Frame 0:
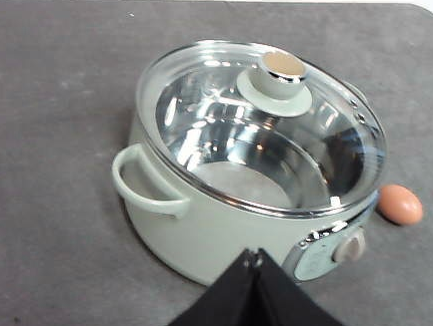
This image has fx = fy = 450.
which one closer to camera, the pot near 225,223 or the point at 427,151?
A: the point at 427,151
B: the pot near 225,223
B: the pot near 225,223
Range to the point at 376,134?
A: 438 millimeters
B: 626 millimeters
A: 438 millimeters
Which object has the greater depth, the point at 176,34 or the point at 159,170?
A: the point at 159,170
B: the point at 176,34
B: the point at 176,34
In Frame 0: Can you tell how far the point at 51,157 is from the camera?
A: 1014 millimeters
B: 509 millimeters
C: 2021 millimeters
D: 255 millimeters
B: 509 millimeters
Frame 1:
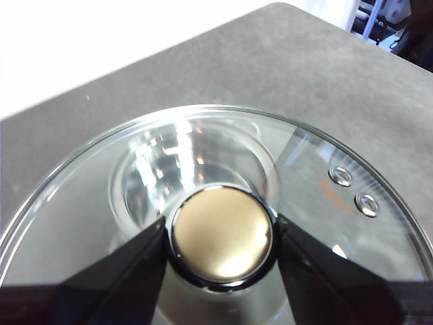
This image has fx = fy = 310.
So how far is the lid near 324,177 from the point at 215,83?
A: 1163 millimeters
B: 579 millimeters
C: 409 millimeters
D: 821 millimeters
B: 579 millimeters
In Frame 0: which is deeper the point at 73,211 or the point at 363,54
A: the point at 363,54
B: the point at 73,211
A: the point at 363,54
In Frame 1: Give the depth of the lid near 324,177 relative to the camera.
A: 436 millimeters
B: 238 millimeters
B: 238 millimeters
